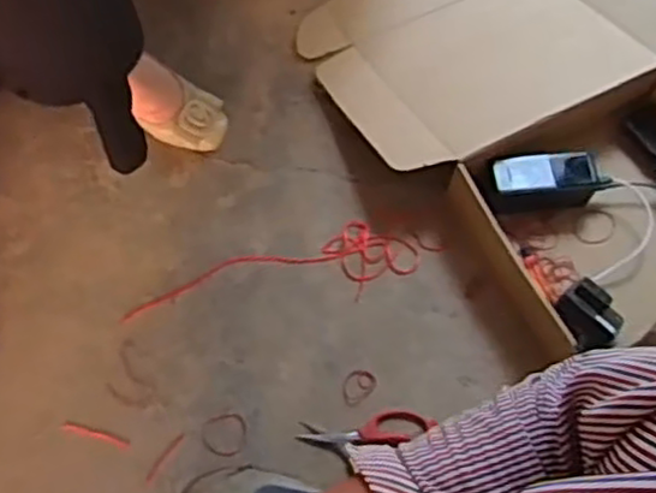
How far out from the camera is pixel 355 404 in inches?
36.05

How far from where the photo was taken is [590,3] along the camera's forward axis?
43.34 inches

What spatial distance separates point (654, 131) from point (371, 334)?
42.8cm

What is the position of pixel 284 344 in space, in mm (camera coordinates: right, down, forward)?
(-52, 115, 938)

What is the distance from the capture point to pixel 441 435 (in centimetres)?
47.1

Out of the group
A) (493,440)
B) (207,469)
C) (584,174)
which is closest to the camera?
(493,440)

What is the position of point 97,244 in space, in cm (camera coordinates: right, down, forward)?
(-27.8, -0.1, 96.2)

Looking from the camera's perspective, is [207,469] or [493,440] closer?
[493,440]

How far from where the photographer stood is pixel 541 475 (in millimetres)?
443

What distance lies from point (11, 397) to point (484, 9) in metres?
0.796

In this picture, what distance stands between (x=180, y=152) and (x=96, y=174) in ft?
0.358

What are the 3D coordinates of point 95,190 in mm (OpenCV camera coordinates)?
(-288, -68, 990)

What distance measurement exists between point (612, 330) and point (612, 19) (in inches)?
16.83

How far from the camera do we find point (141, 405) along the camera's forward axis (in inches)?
35.72

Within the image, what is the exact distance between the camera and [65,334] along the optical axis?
3.009 feet

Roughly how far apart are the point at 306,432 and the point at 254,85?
455 mm

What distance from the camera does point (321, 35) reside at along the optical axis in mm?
1098

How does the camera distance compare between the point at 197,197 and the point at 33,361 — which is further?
the point at 197,197

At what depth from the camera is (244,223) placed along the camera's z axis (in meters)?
0.990

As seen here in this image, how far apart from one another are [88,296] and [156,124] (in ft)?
0.762

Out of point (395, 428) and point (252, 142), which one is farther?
point (252, 142)

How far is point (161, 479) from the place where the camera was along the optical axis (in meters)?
0.884

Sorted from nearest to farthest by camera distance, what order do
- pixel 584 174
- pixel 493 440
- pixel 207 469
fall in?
pixel 493 440
pixel 207 469
pixel 584 174
